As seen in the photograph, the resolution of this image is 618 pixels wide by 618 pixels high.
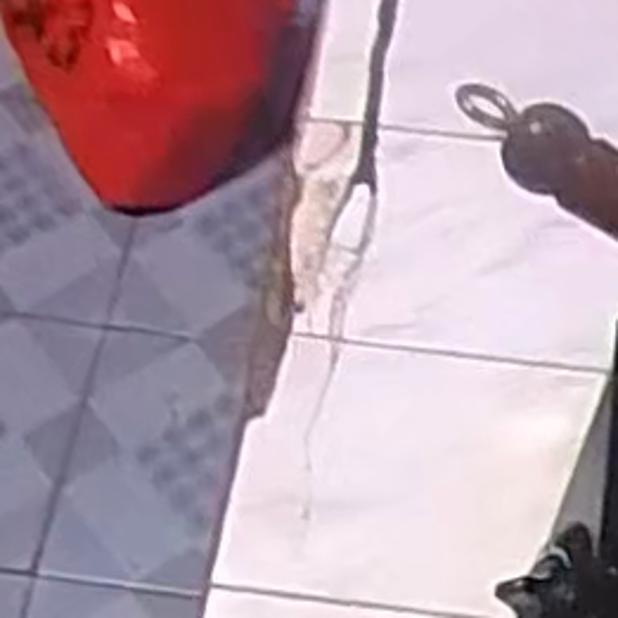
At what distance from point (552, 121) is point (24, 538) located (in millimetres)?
1046

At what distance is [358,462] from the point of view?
2.552ft

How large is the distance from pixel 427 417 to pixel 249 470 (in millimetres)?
96

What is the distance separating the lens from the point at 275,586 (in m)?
0.74

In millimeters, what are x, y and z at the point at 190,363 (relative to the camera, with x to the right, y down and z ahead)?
(-121, 57, 1608)

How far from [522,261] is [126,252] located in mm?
902

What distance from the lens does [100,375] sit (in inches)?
63.00

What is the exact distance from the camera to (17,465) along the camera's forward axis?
1.57 meters

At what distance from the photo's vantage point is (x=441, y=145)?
0.87 m

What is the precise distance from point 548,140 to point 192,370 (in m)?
1.03

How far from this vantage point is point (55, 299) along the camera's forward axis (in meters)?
1.66

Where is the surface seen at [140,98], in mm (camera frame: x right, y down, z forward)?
(-169, -213, 1615)

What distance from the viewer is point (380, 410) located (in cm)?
79.7

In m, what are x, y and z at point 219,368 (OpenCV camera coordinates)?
(-0.092, 0.062, 1.604)

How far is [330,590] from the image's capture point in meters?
0.74

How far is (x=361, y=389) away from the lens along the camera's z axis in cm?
80.3

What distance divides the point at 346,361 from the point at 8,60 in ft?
3.49

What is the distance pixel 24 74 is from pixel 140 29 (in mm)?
208
